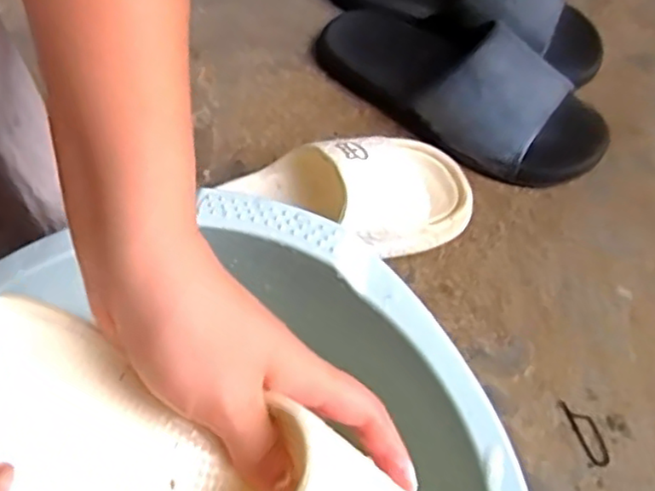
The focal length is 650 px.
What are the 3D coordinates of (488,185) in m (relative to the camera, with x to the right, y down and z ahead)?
(0.136, -0.053, 0.587)

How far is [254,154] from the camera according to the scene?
1.932 ft

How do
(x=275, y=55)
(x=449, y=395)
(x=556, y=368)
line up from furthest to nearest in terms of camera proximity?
(x=275, y=55) → (x=556, y=368) → (x=449, y=395)

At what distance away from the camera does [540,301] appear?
21.48 inches

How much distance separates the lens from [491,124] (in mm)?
563

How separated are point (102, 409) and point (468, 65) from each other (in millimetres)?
420

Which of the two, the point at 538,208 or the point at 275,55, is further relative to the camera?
the point at 275,55

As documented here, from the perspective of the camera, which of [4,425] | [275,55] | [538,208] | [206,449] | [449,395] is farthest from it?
[275,55]

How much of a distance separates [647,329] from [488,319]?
0.373 feet

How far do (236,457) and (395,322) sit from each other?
14.0 centimetres

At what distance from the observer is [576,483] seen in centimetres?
48.6

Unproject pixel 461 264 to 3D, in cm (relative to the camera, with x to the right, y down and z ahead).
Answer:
(10.6, 1.4, 55.3)

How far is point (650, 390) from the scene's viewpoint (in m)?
0.514

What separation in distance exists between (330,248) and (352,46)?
30.7cm

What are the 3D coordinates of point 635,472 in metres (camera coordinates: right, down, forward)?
(0.205, 0.153, 0.489)

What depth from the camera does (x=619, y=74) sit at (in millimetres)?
647

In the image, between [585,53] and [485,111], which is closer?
[485,111]

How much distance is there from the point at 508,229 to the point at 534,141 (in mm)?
77

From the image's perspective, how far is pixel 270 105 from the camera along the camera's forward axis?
2.006 feet

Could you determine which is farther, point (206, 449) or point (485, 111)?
point (485, 111)

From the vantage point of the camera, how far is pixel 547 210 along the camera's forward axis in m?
0.581

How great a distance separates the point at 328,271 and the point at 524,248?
0.804 feet

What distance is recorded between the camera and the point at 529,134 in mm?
568
